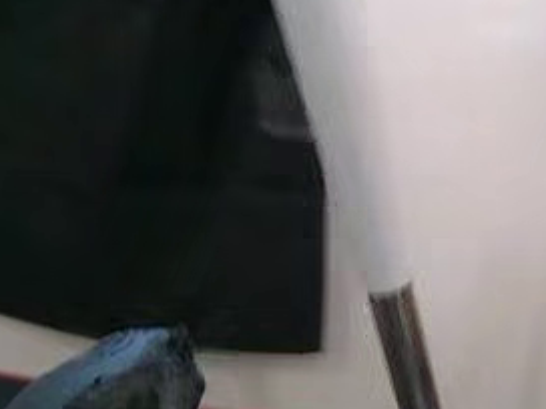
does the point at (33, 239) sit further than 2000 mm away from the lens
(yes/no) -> no
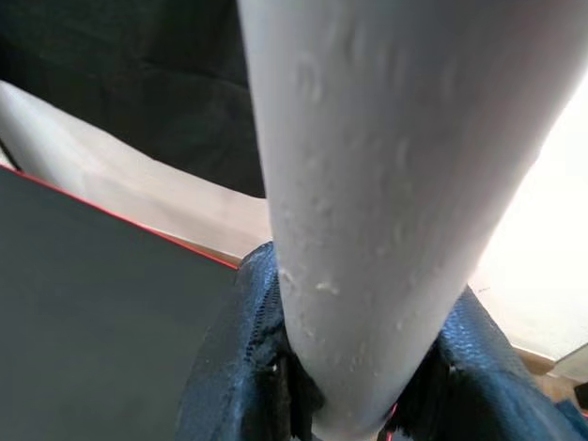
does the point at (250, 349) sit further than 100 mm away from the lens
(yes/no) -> no
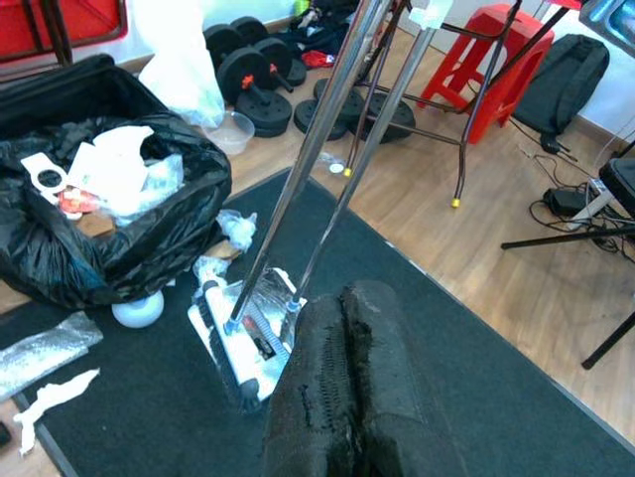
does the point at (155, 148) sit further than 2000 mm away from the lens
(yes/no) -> no
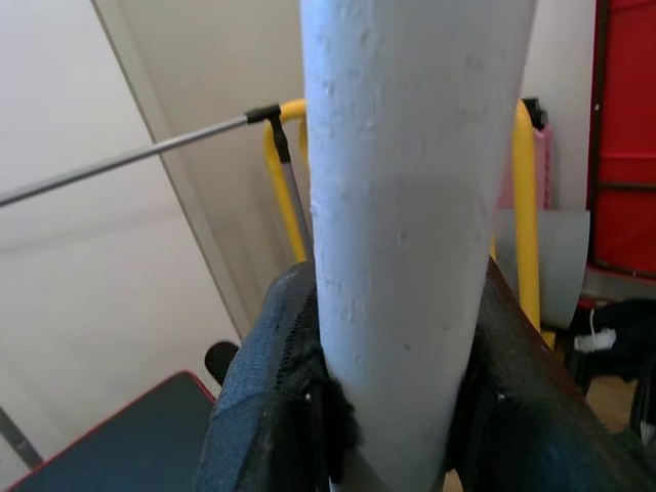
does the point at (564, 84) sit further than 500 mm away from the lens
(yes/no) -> yes
